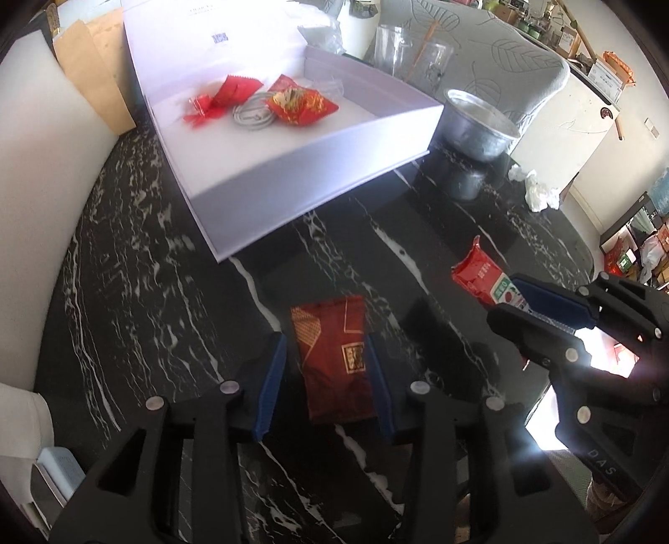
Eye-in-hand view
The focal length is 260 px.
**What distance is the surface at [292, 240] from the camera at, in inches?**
That's 6.7 in.

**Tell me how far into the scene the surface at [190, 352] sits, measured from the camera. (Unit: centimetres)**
The surface at [190, 352] sits about 13.2 cm away.

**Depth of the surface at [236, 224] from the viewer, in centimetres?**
Approximately 14.6 cm.

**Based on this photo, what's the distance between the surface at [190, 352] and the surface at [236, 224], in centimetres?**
It's about 8.3 cm.

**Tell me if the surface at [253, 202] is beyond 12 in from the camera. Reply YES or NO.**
NO

